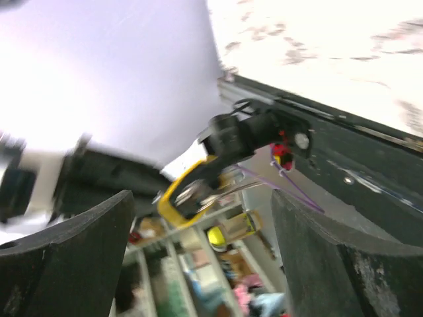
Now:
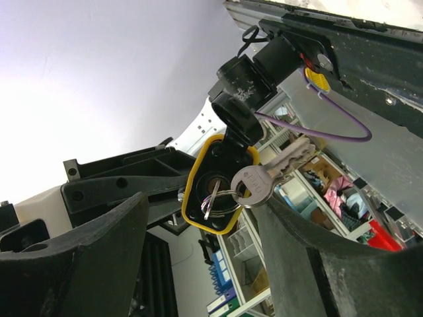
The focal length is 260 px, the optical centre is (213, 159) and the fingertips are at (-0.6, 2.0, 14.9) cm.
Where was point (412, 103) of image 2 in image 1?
[366, 183]
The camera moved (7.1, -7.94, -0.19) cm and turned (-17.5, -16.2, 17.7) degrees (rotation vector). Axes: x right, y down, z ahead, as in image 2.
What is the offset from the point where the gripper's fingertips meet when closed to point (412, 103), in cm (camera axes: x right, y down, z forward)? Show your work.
Match in image 1: (366, 183)
Lens distortion: small
With the camera's turn undone = (366, 183) rotated by (17.5, 16.2, -17.7) degrees = (487, 21)
Shift in y = 21 − 103 = -82 px
Pixels from centre = 21 − 159 = -138 px
Depth = (focal length × move down − pixels from centre × move ahead) ÷ shift = (260 × (-7.94) − (-138) × (-0.19)) ÷ (-82) = (-2064.4 − 26.22) ÷ (-82) = -2090.62 ÷ (-82) = 25.5 cm
Right of the camera ≈ 19.8 cm
Down from the camera ≈ -5.6 cm
Offset = (right, down, depth) − fingertips = (19.8, -5.6, 25.5) − (-0.6, 2.0, 14.9) = (20.4, -7.6, 10.6) cm
Would closing now pinch that exact spot? no
